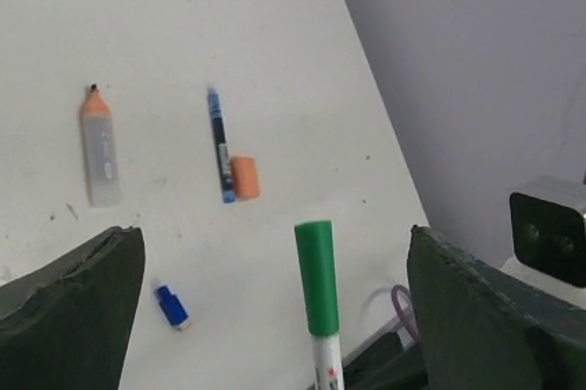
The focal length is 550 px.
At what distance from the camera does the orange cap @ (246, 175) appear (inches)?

Approximately 20.9 inches.

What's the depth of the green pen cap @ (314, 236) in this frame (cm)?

It's 17.8 centimetres away.

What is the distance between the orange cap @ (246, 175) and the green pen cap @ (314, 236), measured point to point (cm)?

Somewhere around 35.5 centimetres.

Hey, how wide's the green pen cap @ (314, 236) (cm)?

About 1.1 centimetres.

